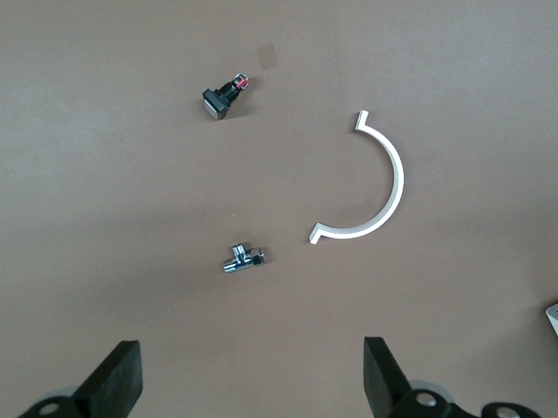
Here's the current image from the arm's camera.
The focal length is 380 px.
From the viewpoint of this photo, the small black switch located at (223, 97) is 478 mm away.
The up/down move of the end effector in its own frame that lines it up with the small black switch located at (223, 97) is 170 mm up.
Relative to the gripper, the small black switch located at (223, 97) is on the left.
